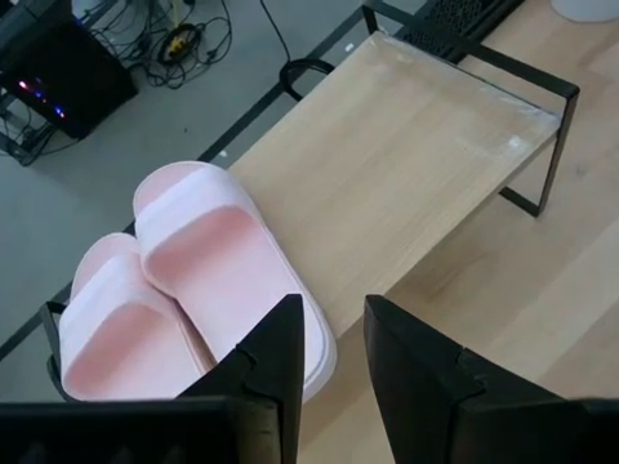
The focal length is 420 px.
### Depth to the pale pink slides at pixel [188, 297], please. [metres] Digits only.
0.316

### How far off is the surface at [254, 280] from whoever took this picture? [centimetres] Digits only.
30.2

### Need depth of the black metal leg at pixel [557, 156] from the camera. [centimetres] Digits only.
33.8

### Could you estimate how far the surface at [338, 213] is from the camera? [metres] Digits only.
0.339

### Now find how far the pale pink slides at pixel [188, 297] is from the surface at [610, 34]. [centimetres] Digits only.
54.3

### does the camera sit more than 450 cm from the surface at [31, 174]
No.

